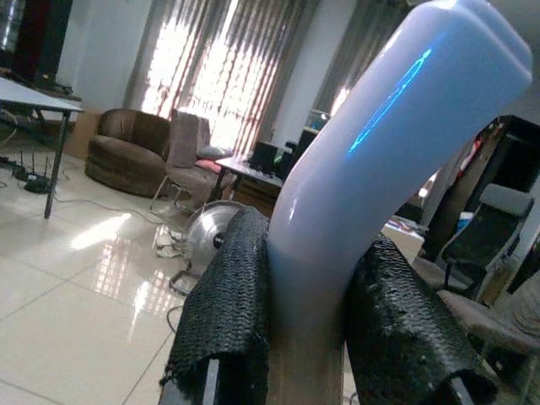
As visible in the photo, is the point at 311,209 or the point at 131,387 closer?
the point at 311,209

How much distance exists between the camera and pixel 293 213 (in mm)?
72

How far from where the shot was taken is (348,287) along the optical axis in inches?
2.94

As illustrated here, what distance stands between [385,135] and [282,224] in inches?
1.11

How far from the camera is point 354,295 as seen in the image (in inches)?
2.90

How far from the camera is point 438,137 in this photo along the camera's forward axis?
0.065m

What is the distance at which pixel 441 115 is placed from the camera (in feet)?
0.209

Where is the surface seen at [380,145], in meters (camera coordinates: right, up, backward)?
(0.021, 0.010, -0.066)

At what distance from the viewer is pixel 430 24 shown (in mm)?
65

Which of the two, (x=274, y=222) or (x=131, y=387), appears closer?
(x=274, y=222)

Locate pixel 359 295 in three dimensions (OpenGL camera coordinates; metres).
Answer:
(0.019, -0.020, -0.072)

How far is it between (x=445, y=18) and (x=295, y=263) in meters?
0.056

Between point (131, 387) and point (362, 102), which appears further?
point (131, 387)

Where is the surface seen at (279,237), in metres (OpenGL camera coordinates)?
(0.002, -0.008, -0.076)

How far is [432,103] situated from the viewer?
6.4 cm

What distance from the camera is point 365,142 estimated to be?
6.7cm

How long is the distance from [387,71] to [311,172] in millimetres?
25

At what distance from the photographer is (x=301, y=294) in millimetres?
74

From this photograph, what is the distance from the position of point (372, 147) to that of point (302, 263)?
0.091 feet
